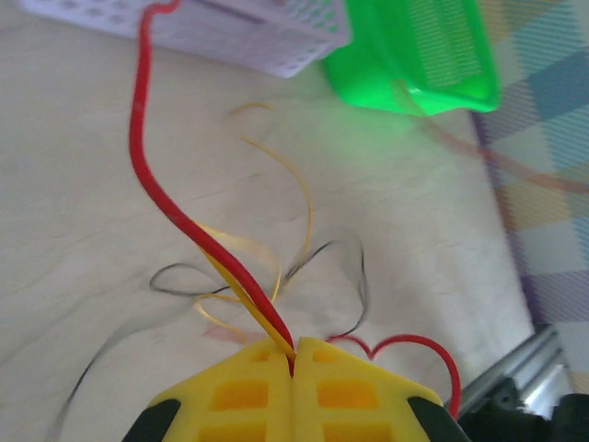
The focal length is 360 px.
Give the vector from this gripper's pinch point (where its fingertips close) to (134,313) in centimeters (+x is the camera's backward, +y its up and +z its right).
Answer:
(-15.2, -2.7, -10.6)

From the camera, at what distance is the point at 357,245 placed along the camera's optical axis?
0.389 m

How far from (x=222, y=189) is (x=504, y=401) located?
472 millimetres

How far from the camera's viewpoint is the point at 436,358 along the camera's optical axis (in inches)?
16.73

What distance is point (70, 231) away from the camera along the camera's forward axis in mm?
233

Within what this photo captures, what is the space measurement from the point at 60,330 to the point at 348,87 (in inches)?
13.72

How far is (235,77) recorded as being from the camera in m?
0.342

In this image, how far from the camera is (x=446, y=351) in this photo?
43.9 centimetres

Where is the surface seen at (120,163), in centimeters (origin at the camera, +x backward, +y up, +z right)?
(-26.1, 4.3, -12.3)

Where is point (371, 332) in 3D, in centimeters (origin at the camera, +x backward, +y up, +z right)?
(-37.1, -11.4, 8.4)

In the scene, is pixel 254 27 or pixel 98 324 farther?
pixel 254 27

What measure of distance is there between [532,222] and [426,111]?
0.356m

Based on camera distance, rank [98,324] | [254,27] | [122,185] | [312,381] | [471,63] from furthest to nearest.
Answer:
[471,63]
[254,27]
[122,185]
[98,324]
[312,381]

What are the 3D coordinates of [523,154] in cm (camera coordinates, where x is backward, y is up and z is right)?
(-65.6, 12.4, 42.8)

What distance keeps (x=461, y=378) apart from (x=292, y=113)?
0.379m

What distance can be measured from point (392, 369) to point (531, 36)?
62.6cm

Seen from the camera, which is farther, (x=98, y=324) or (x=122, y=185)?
(x=122, y=185)

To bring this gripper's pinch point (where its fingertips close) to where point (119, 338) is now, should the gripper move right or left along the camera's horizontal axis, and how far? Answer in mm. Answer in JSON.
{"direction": "left", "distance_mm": 112}

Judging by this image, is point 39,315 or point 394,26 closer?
point 39,315

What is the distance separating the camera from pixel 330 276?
1.170 ft

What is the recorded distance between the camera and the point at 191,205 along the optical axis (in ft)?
0.941

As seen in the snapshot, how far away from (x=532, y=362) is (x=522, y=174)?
32.7 cm

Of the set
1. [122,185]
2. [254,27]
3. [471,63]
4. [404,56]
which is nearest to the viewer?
[122,185]

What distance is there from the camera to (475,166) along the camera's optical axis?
1.989 ft

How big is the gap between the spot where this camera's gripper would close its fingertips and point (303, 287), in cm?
24.2

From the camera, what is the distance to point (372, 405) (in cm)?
6.6

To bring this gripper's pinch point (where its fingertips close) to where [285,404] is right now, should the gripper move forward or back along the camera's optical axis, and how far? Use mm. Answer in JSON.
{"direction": "back", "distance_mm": 31}
